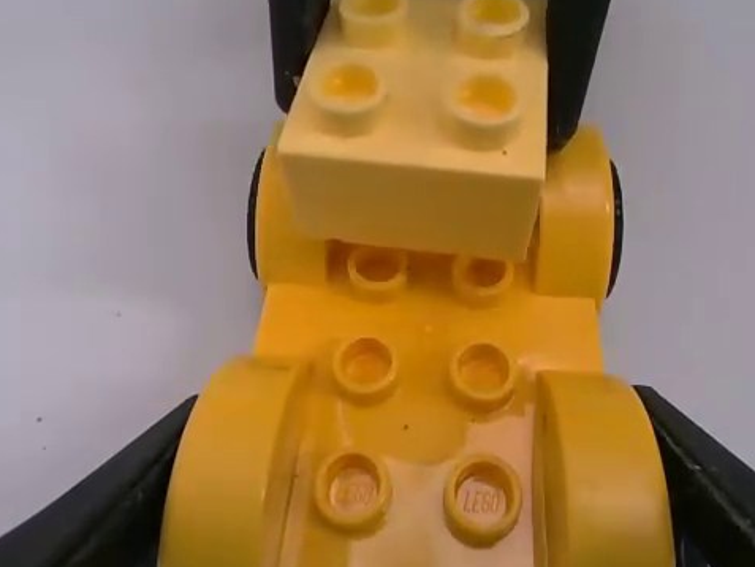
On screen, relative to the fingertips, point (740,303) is higher.
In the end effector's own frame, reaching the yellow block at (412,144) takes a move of 0.00 metres to the left, 0.05 metres up and 0.00 metres forward.
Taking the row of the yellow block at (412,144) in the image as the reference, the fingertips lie below it.
